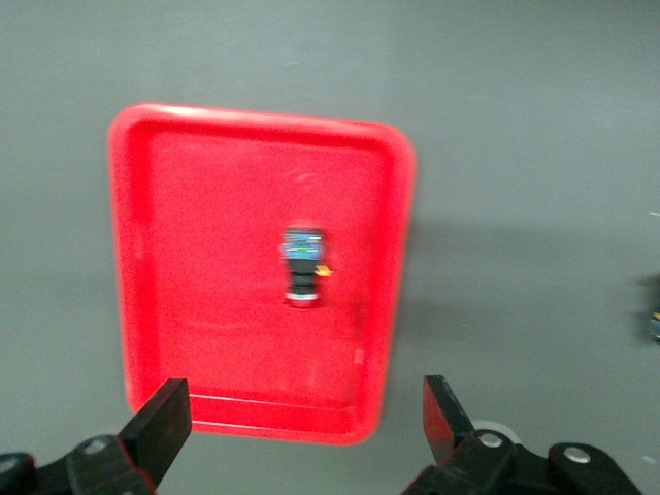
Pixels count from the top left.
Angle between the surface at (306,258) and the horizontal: 6 degrees
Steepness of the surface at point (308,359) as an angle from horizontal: 1 degree
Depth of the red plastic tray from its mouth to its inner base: 2.3 centimeters
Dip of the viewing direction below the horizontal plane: 74 degrees
